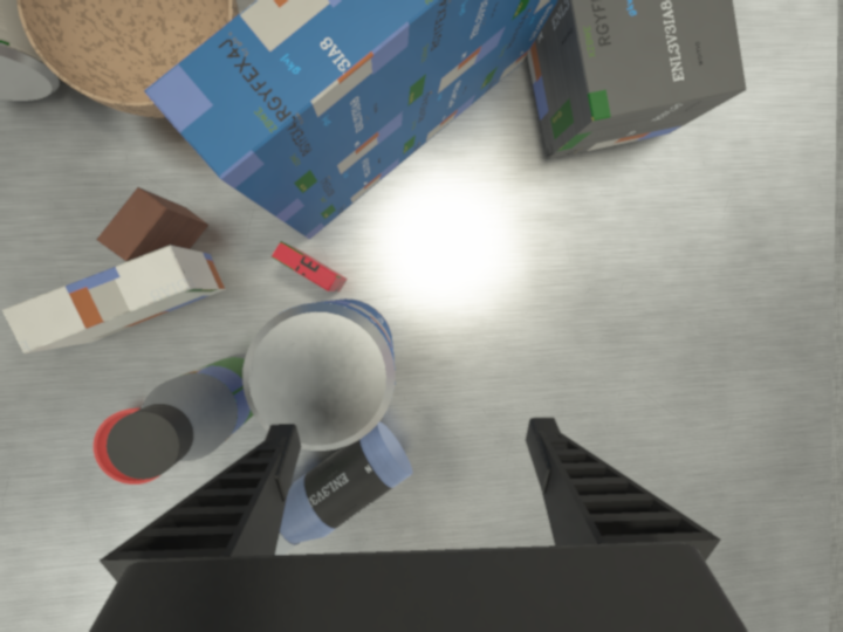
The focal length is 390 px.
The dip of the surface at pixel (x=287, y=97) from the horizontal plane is 0 degrees.
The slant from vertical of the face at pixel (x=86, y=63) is 33 degrees.
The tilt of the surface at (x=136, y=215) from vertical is 90 degrees.
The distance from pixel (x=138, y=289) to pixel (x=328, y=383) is 0.14 metres.
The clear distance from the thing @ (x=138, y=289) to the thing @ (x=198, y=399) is 0.04 metres.
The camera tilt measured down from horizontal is 84 degrees.
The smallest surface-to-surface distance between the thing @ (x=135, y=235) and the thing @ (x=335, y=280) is 0.06 metres.
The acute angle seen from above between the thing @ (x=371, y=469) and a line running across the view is 35 degrees.
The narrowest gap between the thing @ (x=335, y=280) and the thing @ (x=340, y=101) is 0.01 metres.
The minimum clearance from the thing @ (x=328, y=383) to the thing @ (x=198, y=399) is 0.03 metres.
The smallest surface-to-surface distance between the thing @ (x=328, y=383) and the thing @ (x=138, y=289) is 0.06 metres.
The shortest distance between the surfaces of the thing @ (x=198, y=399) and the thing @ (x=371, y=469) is 0.05 metres.
